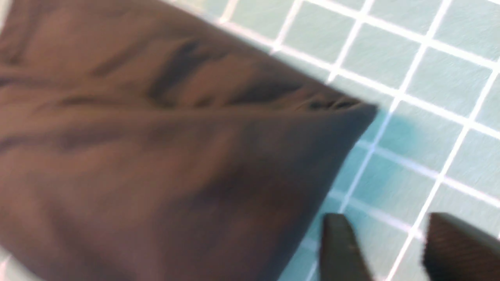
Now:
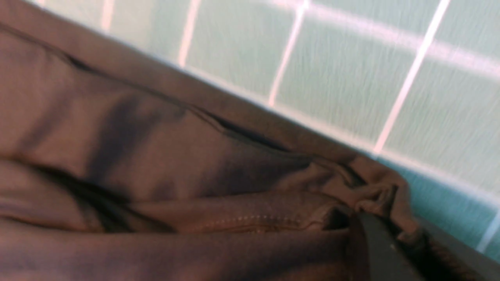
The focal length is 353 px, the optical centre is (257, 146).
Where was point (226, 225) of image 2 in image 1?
[254, 105]
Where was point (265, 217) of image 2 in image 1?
[278, 99]
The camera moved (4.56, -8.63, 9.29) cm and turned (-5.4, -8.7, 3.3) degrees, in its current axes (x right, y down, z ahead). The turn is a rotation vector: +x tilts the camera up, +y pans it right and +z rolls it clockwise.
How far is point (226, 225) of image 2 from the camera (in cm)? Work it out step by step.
Same point in image 1: (254, 105)
Lens distortion: small
With the camera's turn undone = (254, 105) rotated by (5.4, 8.7, -3.3) degrees = (305, 69)
Shift in y = 69 - 225 = -156 px
Pixels from centre = 69 - 146 = -77 px
Depth = (focal length * move down - pixels from centre * move ahead) / shift = (353 * (-8.63) - (-77) * 9.29) / (-156) = (-3046.39 - (-715.33)) / (-156) = -2331.06 / (-156) = 14.9 cm
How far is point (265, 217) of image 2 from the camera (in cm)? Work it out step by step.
Same point in image 1: (278, 99)
Lens distortion: small
With the camera's turn undone = (278, 99) rotated by (5.4, 8.7, -3.3) degrees = (330, 60)
Shift in y = 60 - 217 = -157 px
Pixels from centre = 60 - 146 = -86 px
Depth = (focal length * move down - pixels from centre * move ahead) / shift = (353 * (-8.63) - (-86) * 9.29) / (-157) = (-3046.39 - (-798.94)) / (-157) = -2247.45 / (-157) = 14.3 cm
